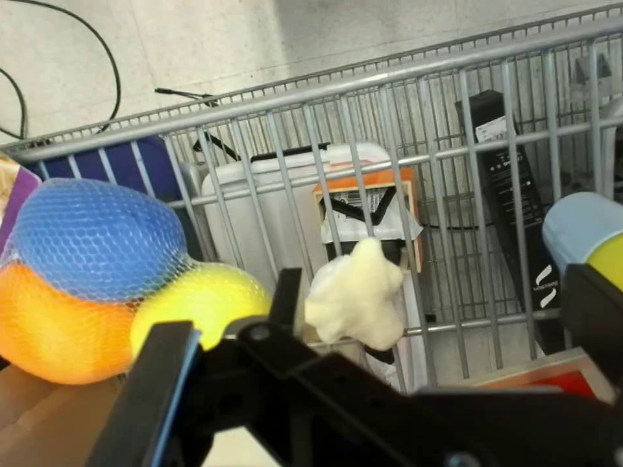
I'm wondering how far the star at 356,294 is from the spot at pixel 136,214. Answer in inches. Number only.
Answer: 4.6
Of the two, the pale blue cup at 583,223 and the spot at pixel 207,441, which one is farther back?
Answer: pale blue cup at 583,223
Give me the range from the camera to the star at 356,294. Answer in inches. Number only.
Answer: 9.7
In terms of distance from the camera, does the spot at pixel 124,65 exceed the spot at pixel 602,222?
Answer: Yes
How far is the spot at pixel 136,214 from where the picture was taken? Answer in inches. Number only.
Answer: 9.6
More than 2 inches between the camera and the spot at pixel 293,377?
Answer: Yes
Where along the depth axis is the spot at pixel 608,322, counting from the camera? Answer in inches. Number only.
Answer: 5.0
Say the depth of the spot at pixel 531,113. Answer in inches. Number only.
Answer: 33.4
